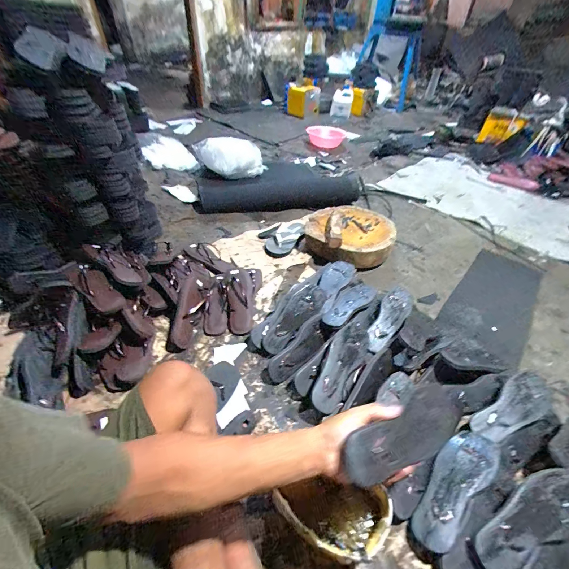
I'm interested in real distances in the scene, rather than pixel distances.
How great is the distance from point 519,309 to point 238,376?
3.126 feet

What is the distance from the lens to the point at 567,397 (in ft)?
2.472

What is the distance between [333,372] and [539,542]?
42.9 cm

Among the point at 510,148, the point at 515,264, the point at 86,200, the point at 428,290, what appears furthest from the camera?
the point at 510,148

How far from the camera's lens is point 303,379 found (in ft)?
2.316

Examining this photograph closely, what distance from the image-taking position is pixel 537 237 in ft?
4.277

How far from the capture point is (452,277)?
1.078 meters

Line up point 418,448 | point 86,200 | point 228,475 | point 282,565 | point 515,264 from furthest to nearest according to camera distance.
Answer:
point 515,264, point 86,200, point 282,565, point 418,448, point 228,475

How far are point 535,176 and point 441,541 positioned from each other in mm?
2020

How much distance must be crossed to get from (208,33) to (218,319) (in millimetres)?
2152

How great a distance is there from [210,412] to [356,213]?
3.318 feet

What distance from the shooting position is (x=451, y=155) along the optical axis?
195.6 cm

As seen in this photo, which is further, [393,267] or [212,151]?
[212,151]

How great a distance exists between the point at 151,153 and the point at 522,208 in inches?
85.69

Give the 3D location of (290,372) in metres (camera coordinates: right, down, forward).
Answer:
(0.014, 0.225, 0.734)

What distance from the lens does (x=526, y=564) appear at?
46.5 cm

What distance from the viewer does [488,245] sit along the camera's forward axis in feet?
3.975

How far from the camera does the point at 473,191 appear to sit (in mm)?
1589

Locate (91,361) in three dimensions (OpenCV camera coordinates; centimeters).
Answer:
(-46.7, 18.5, 69.3)

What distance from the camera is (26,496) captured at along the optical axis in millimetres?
220

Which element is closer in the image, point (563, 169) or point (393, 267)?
point (393, 267)

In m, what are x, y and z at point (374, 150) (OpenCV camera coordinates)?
(0.662, -0.988, 2.110)

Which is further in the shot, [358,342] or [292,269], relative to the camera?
[292,269]
